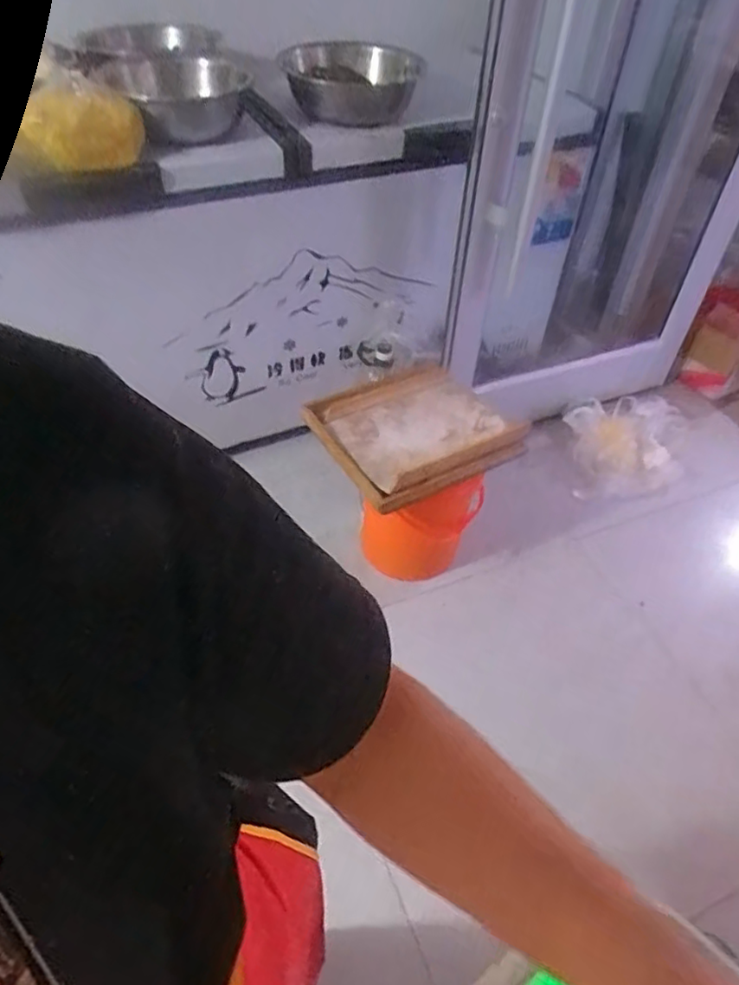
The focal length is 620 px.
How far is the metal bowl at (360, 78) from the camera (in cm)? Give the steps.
Edges: (277, 59), (419, 79)
Actual span ≈ 27.3 cm
Apparent span = √((419 - 277)² + (79 - 59)²) = 143 px
Depth = focal length × actual span / apparent span = 620 × 27.3 / 143 = 118.4 cm
